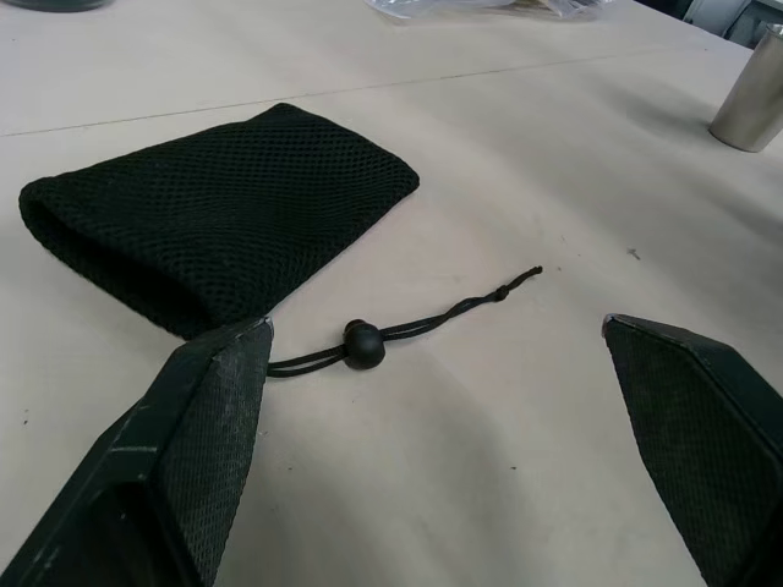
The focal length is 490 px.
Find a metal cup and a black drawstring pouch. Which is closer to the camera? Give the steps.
Metal cup: pixel (749, 121), depth: about 37.8 cm
Black drawstring pouch: pixel (200, 229), depth: about 17.2 cm
Compare the depths: 17.2 < 37.8
Closer: black drawstring pouch
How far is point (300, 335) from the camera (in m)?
0.169
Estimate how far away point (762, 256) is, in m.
0.277
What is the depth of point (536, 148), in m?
0.319
